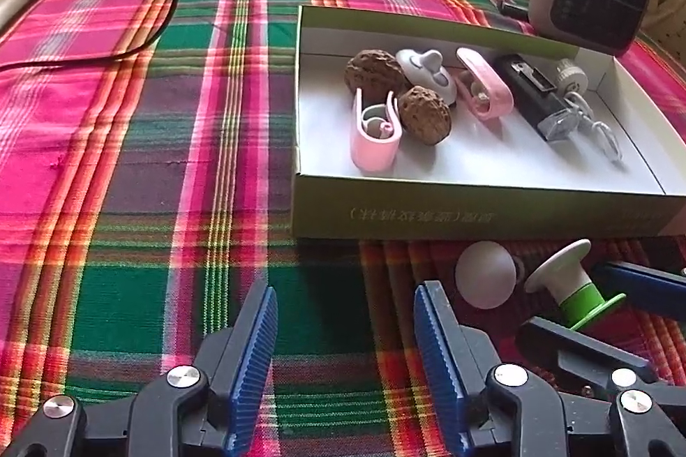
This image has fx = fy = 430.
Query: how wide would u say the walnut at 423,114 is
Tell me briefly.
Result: Roughly 1.2 in.
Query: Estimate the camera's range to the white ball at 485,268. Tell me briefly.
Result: Its depth is about 5.9 in.
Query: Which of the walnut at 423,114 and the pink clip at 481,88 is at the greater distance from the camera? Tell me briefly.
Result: That's the pink clip.
